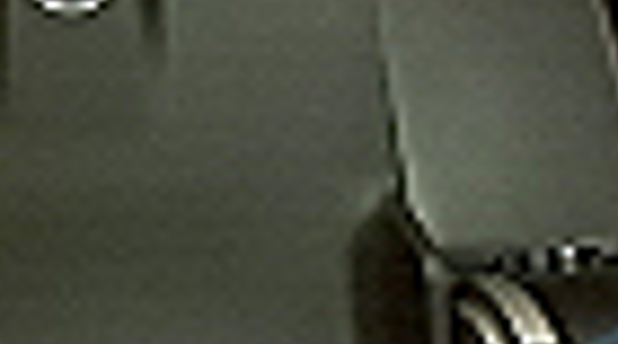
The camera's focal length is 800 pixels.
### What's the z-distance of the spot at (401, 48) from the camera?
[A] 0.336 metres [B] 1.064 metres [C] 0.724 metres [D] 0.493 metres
D

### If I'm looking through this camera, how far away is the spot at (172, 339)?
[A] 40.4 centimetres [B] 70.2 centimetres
A

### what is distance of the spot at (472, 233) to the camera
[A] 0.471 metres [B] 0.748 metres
A

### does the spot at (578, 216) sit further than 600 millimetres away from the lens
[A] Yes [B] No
B

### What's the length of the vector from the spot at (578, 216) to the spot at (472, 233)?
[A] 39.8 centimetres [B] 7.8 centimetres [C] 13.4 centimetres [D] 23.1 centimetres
B

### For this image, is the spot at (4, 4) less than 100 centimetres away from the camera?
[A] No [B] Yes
B

